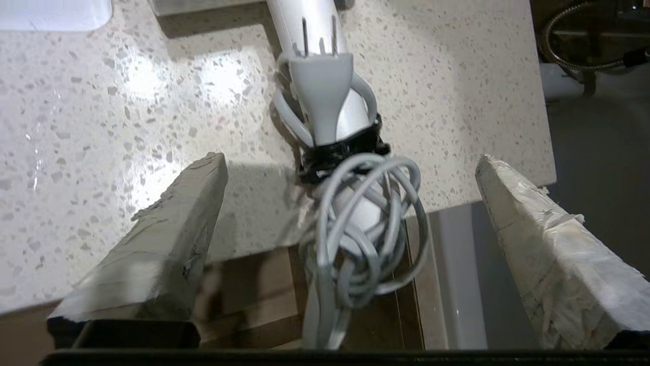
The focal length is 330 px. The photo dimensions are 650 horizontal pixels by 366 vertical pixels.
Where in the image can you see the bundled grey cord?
(360,229)

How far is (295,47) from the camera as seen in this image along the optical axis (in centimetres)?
16.2
